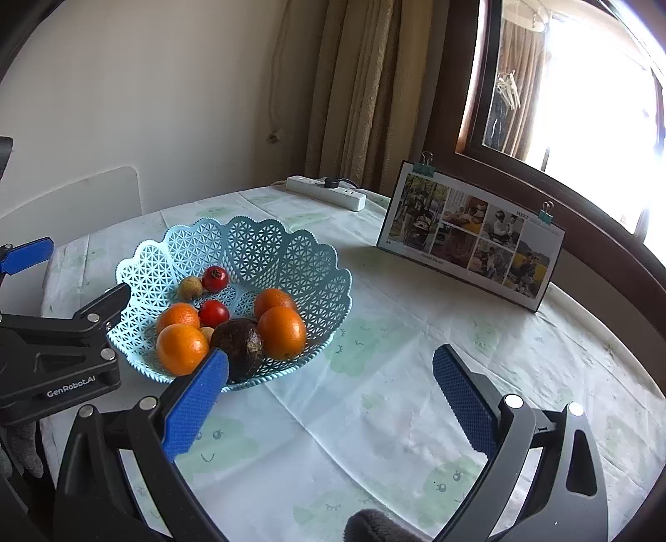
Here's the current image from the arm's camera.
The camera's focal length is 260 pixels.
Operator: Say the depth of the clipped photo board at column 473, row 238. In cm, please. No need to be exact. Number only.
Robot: 34
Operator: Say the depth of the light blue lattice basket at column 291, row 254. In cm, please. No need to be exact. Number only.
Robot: 28
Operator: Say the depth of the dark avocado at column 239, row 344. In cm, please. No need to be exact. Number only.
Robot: 15
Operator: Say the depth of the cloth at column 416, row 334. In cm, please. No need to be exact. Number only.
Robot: 25
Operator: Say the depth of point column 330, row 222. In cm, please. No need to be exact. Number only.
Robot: 44
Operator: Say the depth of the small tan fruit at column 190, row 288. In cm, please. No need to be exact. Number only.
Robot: 22
